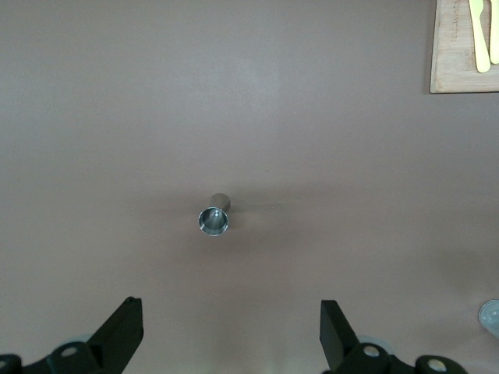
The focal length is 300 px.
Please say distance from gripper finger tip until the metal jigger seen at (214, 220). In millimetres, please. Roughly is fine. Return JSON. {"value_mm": 341}
